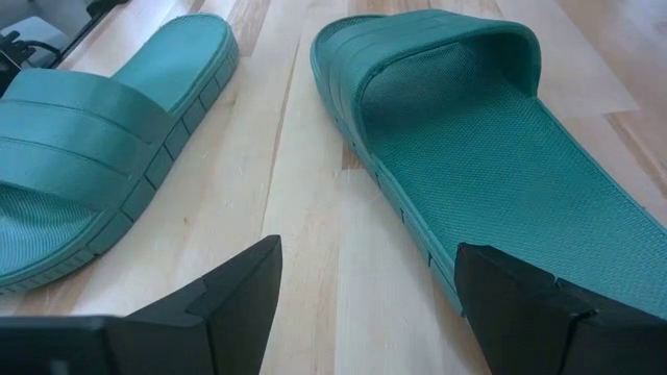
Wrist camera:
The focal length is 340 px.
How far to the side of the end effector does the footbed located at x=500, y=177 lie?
Right 6.6 centimetres
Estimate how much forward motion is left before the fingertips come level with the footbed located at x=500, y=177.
5.3 centimetres
